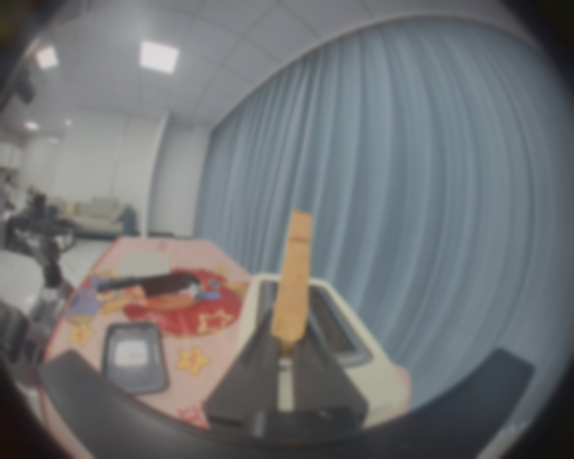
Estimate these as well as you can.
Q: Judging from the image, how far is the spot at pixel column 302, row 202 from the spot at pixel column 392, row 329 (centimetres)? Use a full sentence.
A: Taking depth into account, the spot at pixel column 302, row 202 and the spot at pixel column 392, row 329 are 90.8 cm apart.
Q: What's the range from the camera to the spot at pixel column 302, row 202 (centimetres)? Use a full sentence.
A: The distance between the lens and the spot at pixel column 302, row 202 is 105.3 cm.
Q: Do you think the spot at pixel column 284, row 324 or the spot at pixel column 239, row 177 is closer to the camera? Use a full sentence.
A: Of the spot at pixel column 284, row 324 and the spot at pixel column 239, row 177, the lower depth value goes to the spot at pixel column 284, row 324.
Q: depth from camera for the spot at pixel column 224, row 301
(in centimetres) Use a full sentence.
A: The camera's distance to the spot at pixel column 224, row 301 comes out to 38.1 cm.
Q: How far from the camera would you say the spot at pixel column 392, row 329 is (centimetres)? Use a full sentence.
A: The estimated depth of the spot at pixel column 392, row 329 from the camera is 56.2 cm.
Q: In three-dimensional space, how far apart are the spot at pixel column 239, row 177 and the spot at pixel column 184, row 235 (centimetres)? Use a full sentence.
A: The real-world distance between the spot at pixel column 239, row 177 and the spot at pixel column 184, row 235 is approximately 259.9 cm.
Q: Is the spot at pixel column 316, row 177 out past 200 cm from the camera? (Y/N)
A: N
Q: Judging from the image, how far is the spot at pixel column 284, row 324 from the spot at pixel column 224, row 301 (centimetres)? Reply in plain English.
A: Straight-line distance, the spot at pixel column 284, row 324 to the spot at pixel column 224, row 301: 38.9 cm.
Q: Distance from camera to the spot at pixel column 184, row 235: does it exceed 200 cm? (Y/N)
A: Y
